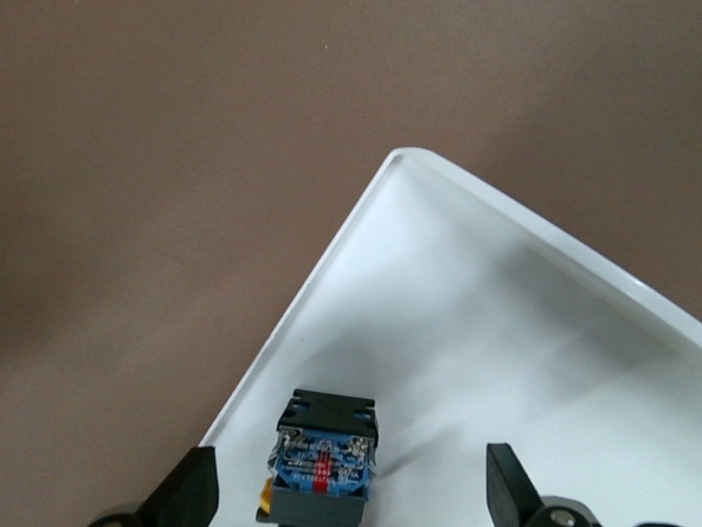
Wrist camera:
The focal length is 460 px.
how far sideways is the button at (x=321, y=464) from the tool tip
1.0cm to the left
